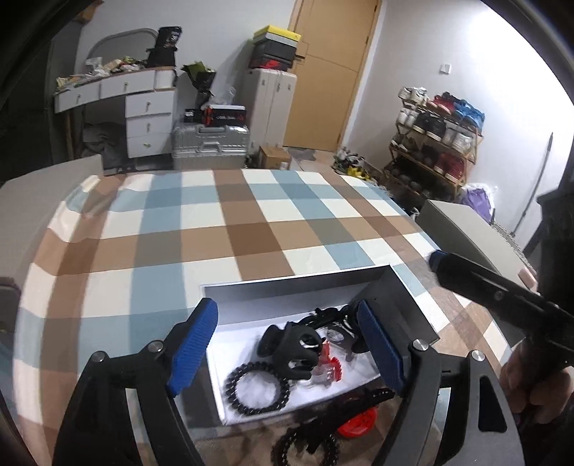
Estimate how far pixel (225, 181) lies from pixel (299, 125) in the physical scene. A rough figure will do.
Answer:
1955 mm
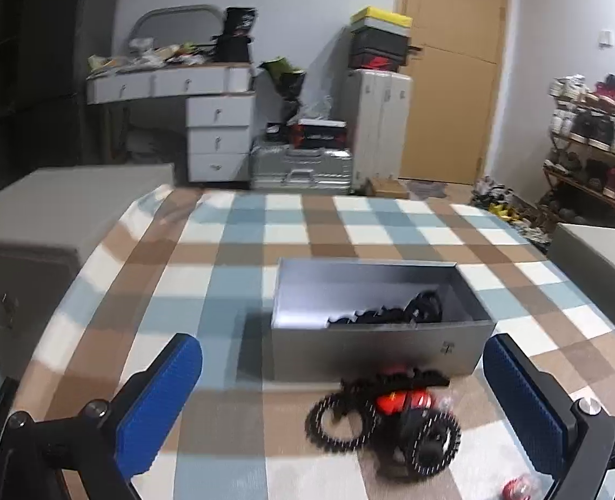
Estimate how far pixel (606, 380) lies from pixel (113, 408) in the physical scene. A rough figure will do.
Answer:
420 mm
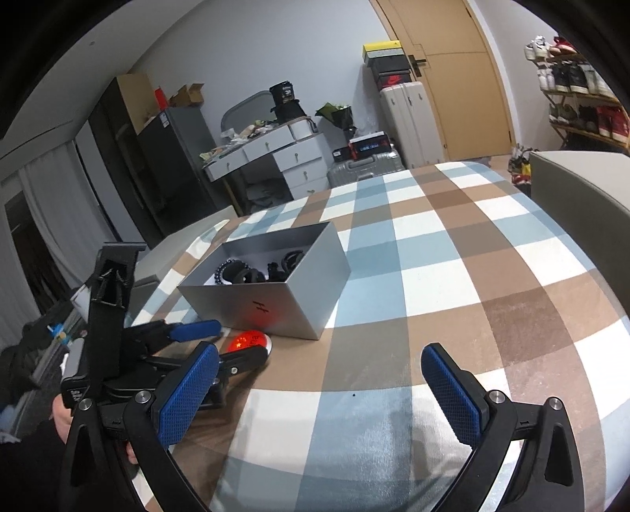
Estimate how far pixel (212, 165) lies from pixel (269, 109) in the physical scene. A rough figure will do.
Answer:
686 mm
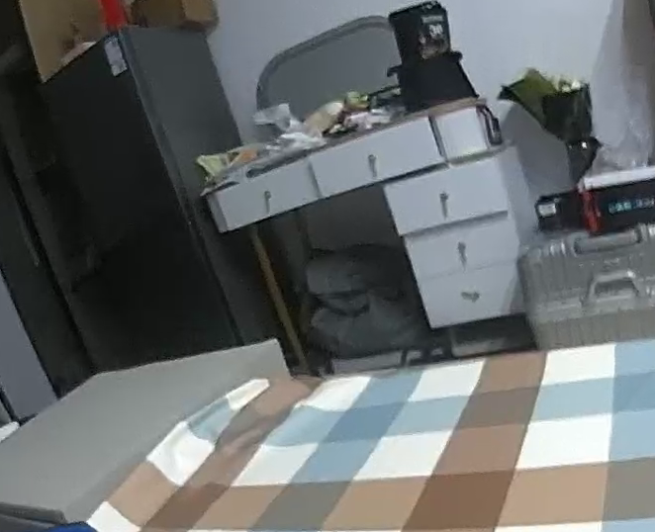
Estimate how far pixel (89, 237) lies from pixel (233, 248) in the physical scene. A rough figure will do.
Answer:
704 mm
